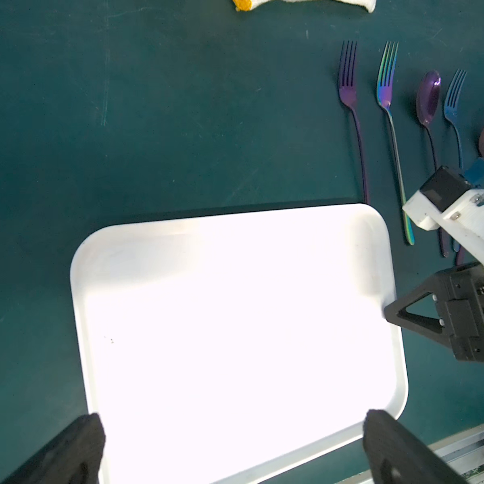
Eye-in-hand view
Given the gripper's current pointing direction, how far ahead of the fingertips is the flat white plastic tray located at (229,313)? Something like 137 mm.
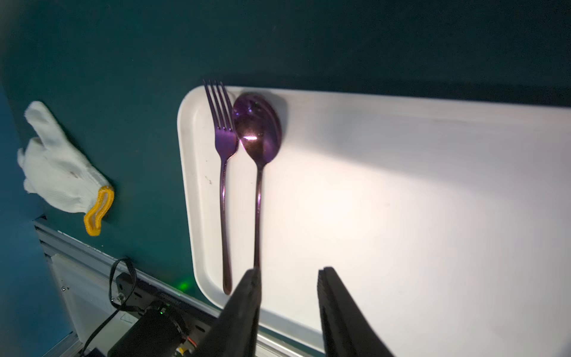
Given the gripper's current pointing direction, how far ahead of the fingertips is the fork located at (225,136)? Something like 100 mm.
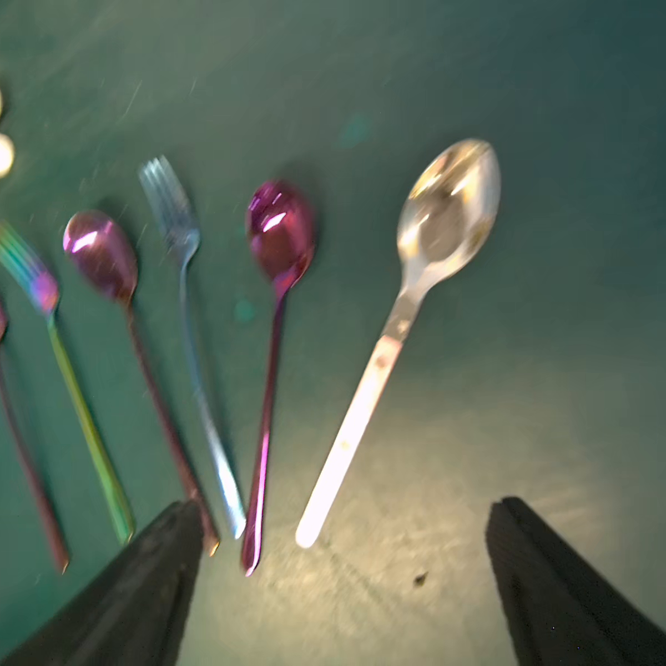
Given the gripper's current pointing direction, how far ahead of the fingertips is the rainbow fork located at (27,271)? Something like 193 mm.
